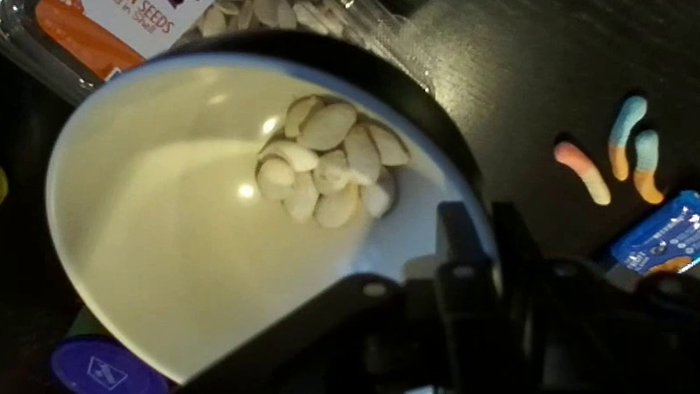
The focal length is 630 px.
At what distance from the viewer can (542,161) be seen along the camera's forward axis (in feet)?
1.238

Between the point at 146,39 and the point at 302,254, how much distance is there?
0.392ft

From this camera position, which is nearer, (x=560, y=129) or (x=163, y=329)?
(x=163, y=329)

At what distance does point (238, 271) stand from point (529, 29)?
0.198 meters

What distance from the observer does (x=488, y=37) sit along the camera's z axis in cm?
32.8

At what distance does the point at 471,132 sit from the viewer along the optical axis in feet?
1.216

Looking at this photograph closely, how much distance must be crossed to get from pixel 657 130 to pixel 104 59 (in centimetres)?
29.1

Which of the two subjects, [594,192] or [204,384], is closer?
[204,384]

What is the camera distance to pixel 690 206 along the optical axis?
0.368m

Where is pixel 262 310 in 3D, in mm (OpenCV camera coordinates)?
(-31, 41, 231)

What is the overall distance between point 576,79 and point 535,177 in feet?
0.237

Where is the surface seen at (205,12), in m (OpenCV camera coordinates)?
(-0.061, -0.078, 0.268)

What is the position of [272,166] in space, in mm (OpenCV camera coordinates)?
(-27, -11, 223)

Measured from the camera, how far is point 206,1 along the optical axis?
25.8 centimetres

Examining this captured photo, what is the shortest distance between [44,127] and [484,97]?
11.06 inches

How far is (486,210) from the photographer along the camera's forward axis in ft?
0.485

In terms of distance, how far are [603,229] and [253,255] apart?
26.2 cm

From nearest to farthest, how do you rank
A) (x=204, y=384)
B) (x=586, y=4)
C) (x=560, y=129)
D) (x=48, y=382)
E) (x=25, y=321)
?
(x=204, y=384) < (x=586, y=4) < (x=560, y=129) < (x=25, y=321) < (x=48, y=382)

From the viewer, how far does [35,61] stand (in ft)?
0.946

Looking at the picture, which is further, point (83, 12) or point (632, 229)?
point (632, 229)

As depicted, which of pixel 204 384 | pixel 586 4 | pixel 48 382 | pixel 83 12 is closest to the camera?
pixel 204 384

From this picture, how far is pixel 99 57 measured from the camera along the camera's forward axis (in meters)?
0.284

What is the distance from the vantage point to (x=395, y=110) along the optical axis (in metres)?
0.143
